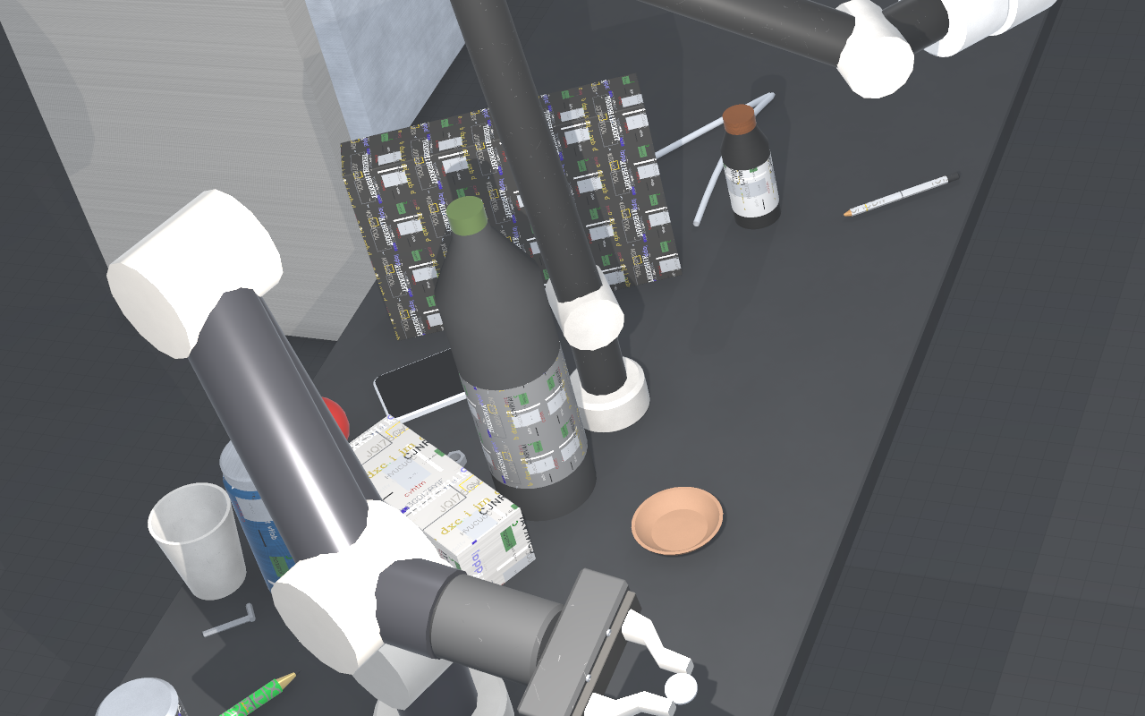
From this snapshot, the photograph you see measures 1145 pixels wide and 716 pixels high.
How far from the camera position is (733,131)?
216.7 cm

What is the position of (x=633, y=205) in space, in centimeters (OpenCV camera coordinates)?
(5.6, -14.1, 214.4)

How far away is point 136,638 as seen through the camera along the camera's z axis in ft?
9.981

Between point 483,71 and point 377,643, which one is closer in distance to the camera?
point 377,643

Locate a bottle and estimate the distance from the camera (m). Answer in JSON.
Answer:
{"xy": [749, 170], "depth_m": 2.185}

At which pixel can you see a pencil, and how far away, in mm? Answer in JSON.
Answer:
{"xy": [902, 194], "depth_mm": 2217}

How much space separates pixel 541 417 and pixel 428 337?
1.040ft

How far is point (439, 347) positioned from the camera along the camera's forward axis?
2197mm

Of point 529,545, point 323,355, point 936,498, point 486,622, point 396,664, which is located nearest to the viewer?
point 486,622

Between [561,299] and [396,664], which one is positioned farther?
[561,299]

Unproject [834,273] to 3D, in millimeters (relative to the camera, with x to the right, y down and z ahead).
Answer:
(243, -79, 2161)

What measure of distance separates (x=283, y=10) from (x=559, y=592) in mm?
1287

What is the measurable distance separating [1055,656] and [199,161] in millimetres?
1361

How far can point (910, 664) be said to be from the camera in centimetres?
274.7

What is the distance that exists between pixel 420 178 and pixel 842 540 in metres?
0.510

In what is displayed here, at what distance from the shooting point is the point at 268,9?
2.995 meters

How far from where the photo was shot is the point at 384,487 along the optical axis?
6.480 ft

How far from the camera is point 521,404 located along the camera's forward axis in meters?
1.908

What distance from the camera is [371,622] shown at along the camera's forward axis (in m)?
1.559
